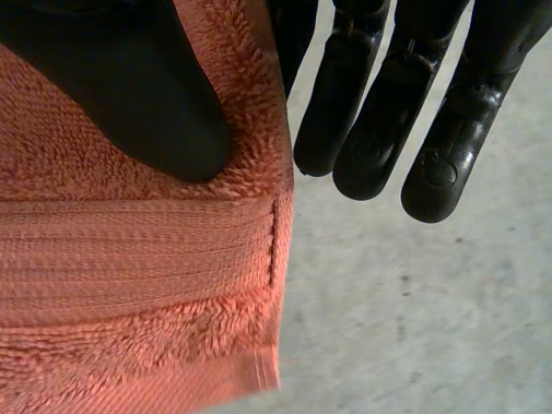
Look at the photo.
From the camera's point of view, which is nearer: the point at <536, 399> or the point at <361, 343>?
The point at <361, 343>.
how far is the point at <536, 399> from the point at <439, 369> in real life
9.8 in.
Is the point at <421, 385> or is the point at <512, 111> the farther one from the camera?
The point at <512, 111>.
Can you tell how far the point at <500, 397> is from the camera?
28.1 in.
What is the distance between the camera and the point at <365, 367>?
24.1 in.
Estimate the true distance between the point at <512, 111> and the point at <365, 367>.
21.6 in.
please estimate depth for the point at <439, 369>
26.1 in.
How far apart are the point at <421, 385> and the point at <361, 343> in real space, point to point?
5.2 in.
